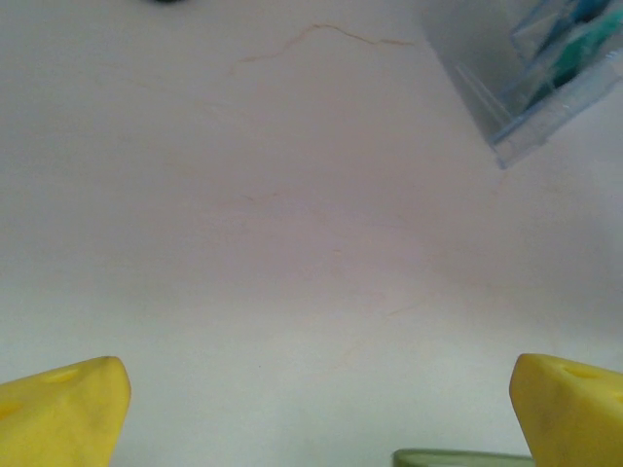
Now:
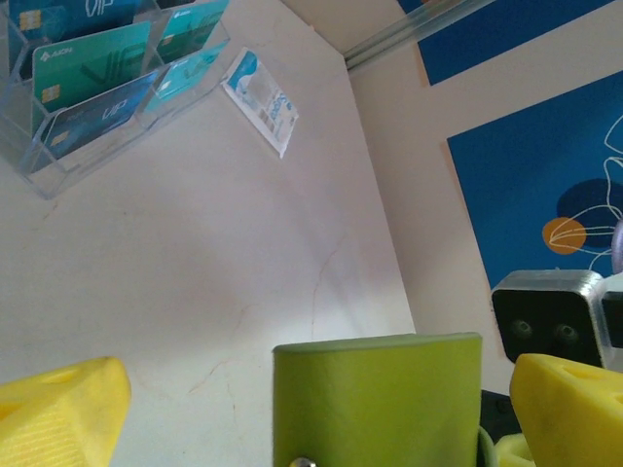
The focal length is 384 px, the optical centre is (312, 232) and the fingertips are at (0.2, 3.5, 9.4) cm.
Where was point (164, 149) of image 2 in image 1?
[583, 132]
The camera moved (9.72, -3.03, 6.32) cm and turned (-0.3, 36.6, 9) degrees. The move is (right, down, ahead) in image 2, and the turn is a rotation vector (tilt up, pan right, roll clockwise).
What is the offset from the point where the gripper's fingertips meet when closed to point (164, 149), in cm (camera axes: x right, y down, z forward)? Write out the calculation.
Match in image 1: (583, 132)
Lens distortion: small
Without the rotation = (583, 132) rotated by (0.3, -36.6, -9) degrees = (289, 131)
Parallax in x = 289 − 164 = 125 px
Pixels from centre = 289 − 312 = -23 px
Depth = (focal length × move right − pixels from centre × move ahead) / parallax = (384 × 9.72 − (-23) × 6.32) / 125 = (3732.48 − (-145.36)) / 125 = 3877.84 / 125 = 31.0 cm
Right of the camera = (x − centre x) × depth / focal length = (164 − 312) × 31.0 / 384 = -11.9 cm
Down from the camera = (y − centre y) × depth / focal length = (149 − 232) × 31.0 / 384 = -6.7 cm
From the fingertips = (right, down, depth) − fingertips = (-11.9, -6.7, 31.0) − (0.2, 3.5, 9.4) = (-12.1, -10.2, 21.6) cm
Would the fingertips close on that exact spot? no
